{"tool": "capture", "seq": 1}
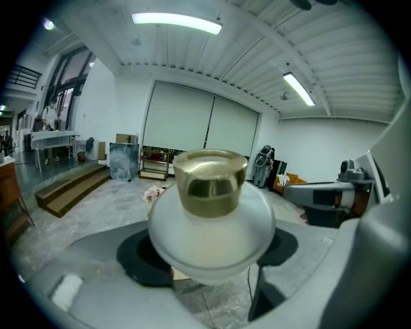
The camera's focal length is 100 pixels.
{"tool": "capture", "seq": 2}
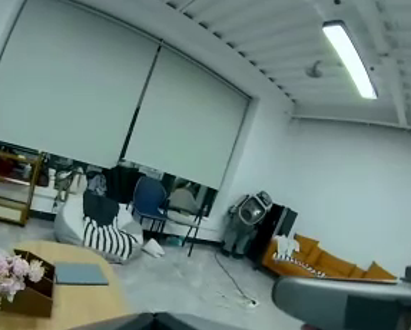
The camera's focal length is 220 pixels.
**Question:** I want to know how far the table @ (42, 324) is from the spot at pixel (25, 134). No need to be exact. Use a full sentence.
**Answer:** The straight-line distance between the table @ (42, 324) and the spot at pixel (25, 134) is 2.1 m.

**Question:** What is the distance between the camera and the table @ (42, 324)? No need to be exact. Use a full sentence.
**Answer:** The z-distance from the camera to the table @ (42, 324) is 0.4 m.

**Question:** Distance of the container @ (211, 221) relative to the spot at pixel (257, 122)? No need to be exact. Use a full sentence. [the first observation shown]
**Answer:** The direct distance between the spot at pixel (257, 122) and the container @ (211, 221) works out to 3.5 m.

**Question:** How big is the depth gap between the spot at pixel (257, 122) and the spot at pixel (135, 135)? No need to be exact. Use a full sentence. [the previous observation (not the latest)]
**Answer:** Subtracting the depth of the spot at pixel (135, 135) from that of the spot at pixel (257, 122) gives 0.9 m.

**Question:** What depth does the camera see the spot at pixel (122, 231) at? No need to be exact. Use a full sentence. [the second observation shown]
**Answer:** Measured from the camera, the spot at pixel (122, 231) is 1.9 m away.

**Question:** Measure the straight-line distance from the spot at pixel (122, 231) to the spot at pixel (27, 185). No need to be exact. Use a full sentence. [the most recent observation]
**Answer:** The distance from the spot at pixel (122, 231) to the spot at pixel (27, 185) is 1.0 m.

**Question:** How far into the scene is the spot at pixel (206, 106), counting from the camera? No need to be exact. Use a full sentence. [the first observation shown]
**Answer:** The z-distance from the camera to the spot at pixel (206, 106) is 2.3 m.

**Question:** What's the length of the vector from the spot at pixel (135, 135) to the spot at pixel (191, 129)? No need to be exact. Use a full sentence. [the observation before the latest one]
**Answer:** As the crow flies, the spot at pixel (135, 135) to the spot at pixel (191, 129) is 1.4 m.

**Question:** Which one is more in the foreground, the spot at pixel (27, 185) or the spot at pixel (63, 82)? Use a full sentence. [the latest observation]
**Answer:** Of the spot at pixel (27, 185) and the spot at pixel (63, 82), nearest the camera position is the spot at pixel (27, 185).

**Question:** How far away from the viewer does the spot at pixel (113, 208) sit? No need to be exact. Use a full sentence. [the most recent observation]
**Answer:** The camera is separated from the spot at pixel (113, 208) by 2.1 m.

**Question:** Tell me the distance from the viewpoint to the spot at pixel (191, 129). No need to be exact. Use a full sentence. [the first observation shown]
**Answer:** Along the camera's viewing axis, the spot at pixel (191, 129) is 2.4 m out.

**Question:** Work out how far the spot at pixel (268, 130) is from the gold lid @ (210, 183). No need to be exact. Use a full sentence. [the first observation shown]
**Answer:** The real-world distance between the spot at pixel (268, 130) and the gold lid @ (210, 183) is approximately 3.6 m.

